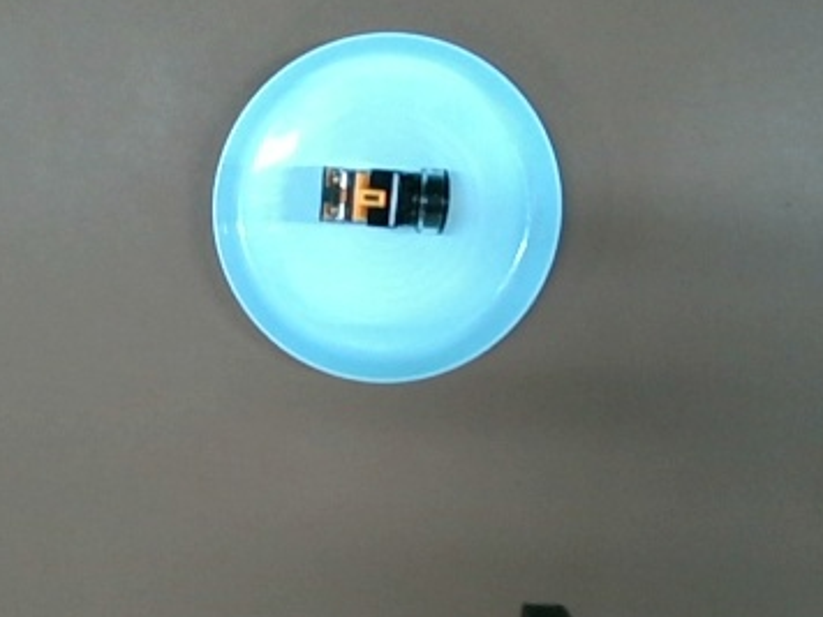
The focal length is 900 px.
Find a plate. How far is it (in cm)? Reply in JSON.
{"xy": [373, 306], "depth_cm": 49.9}
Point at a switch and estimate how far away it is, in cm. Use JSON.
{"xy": [387, 199], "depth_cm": 45.9}
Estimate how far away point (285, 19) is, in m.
0.482
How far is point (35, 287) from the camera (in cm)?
51.0
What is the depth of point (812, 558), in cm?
51.9
